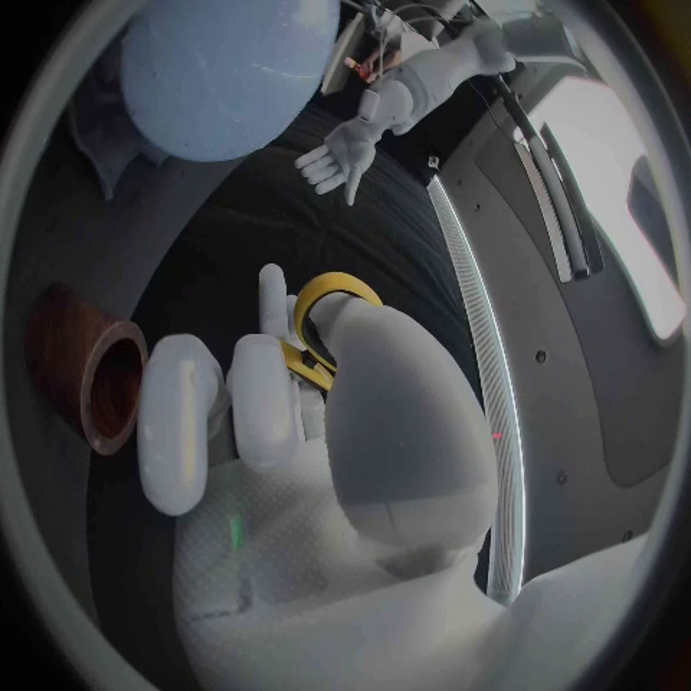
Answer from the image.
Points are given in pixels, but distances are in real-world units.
The distance of the spot at (442, 231) from the spot at (482, 233) is about 47.3 cm.
The vector from the spot at (218, 326) to the spot at (448, 327) has a length of 124.5 cm.
By my estimate, the spot at (457, 291) is 138.6 cm from the camera.
The range from the camera to the spot at (259, 206) is 71.4 cm.
Of the pair the spot at (218, 326) and the spot at (482, 233), the one farther out is the spot at (482, 233).
The depth of the spot at (448, 327) is 114.8 cm.
